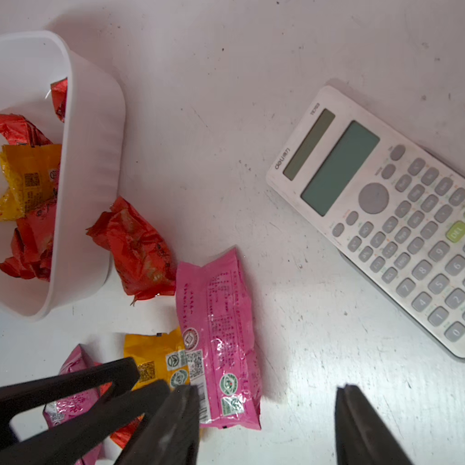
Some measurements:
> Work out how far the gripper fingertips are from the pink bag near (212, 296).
150 mm
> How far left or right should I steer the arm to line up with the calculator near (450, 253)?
102 mm to the right
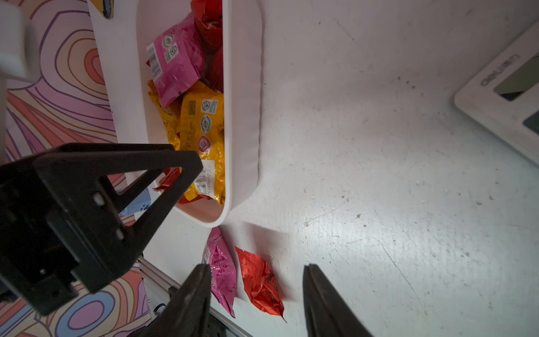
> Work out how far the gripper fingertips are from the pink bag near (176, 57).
191 mm
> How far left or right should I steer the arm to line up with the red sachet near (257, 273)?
7 mm to the left
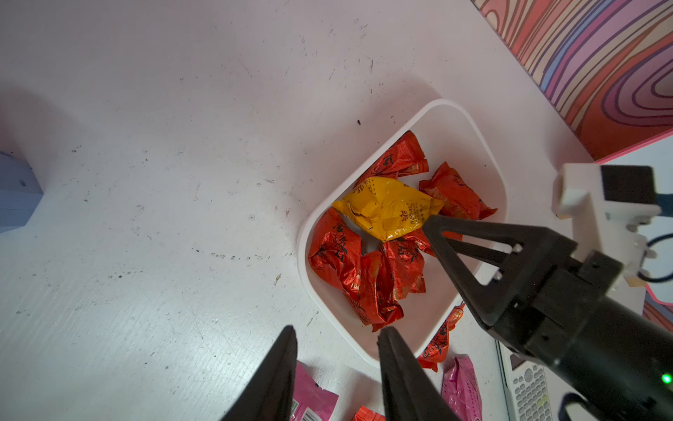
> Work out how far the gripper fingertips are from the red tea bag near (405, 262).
157 mm
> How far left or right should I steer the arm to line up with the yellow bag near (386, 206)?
48 mm to the right
